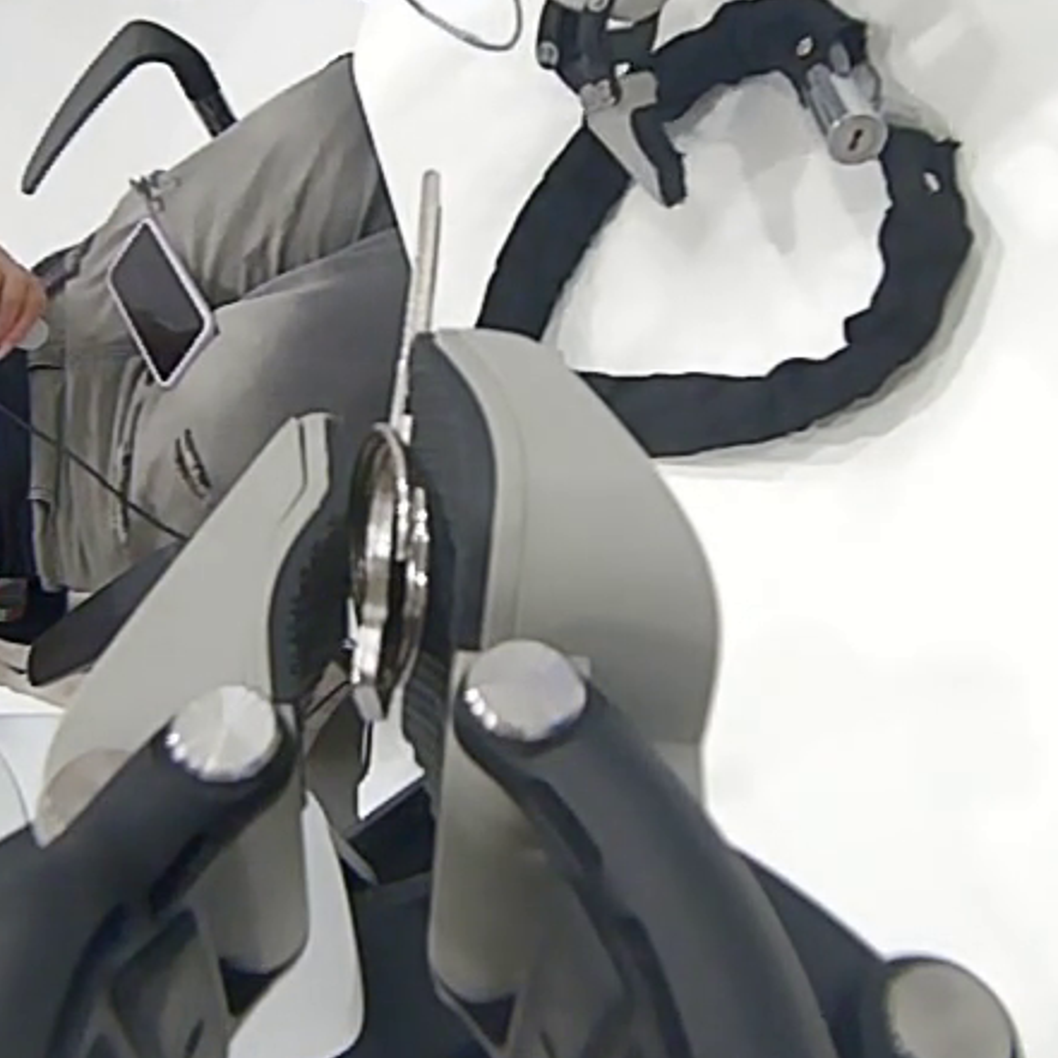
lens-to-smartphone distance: 96.2 cm
